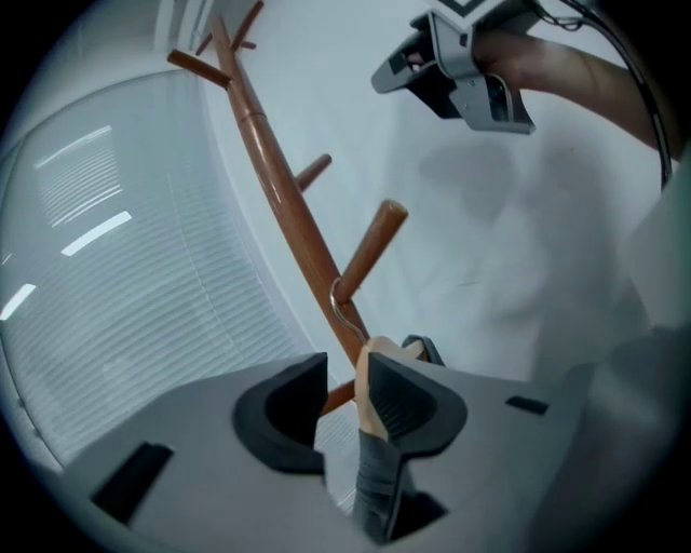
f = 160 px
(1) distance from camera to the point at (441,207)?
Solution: 30 centimeters
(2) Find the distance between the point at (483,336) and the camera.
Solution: 32 centimeters
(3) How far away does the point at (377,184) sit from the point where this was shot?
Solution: 35 centimeters
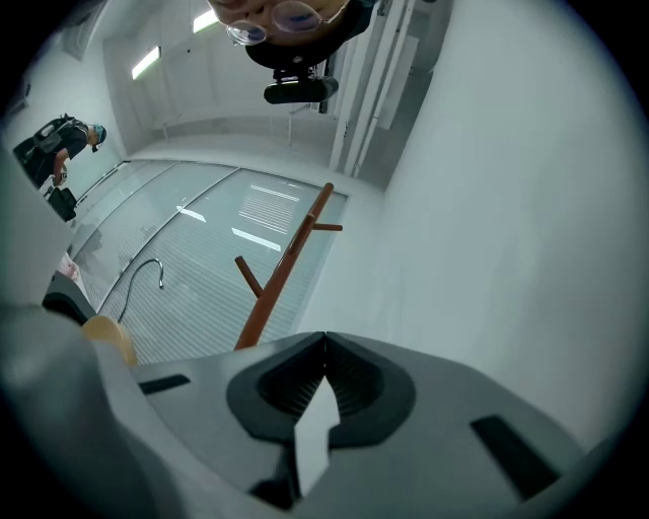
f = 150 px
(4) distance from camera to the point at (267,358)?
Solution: 6 centimeters
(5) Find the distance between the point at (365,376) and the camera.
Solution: 6 centimeters
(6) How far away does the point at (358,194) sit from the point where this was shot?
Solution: 93 centimeters
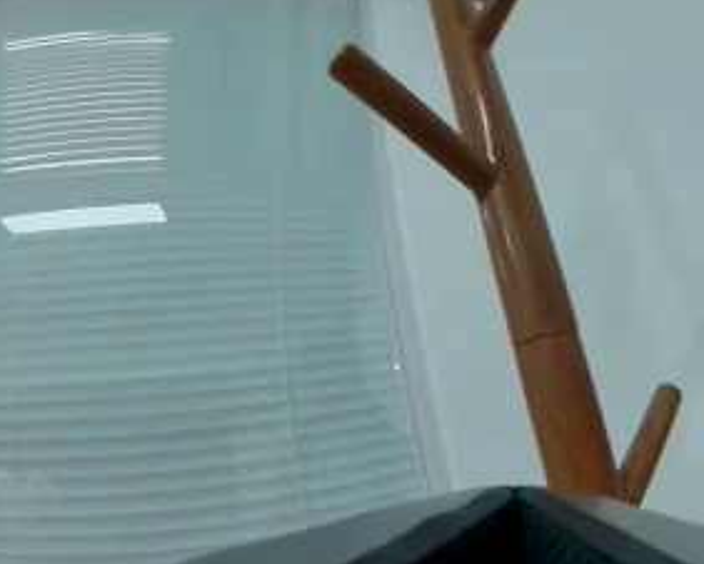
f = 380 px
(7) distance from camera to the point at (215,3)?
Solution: 64 centimeters
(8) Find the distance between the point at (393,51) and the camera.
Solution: 62 centimeters
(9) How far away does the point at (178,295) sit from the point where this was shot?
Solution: 45 centimeters
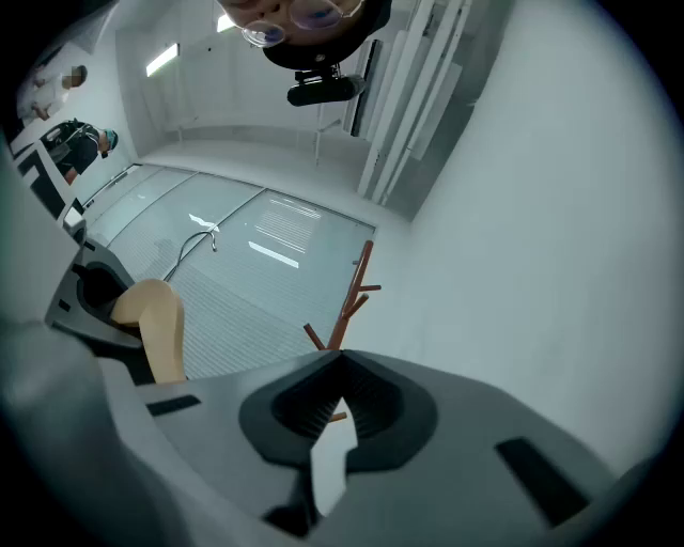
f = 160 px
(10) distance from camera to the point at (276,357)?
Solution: 58 centimeters
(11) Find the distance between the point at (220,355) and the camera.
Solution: 52 centimeters
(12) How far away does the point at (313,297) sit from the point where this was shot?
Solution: 74 centimeters
